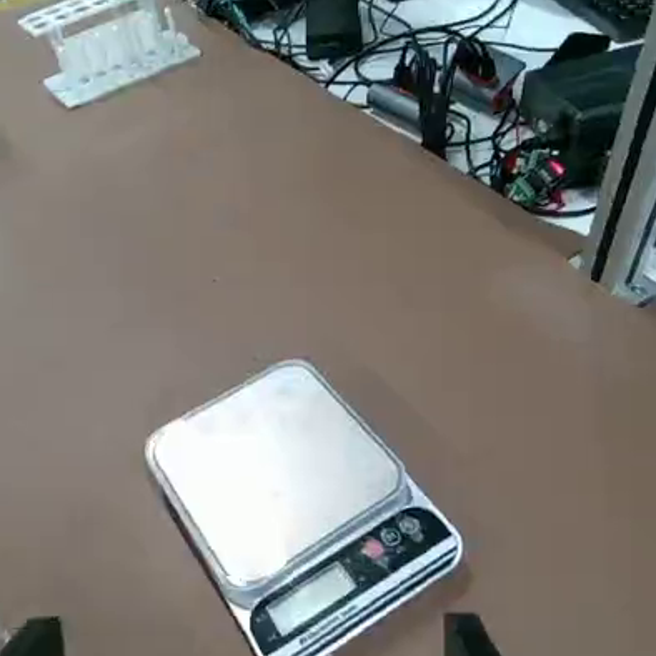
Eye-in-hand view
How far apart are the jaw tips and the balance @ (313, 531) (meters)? 0.263 m
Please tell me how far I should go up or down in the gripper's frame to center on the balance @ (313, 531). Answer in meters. down by 0.065 m
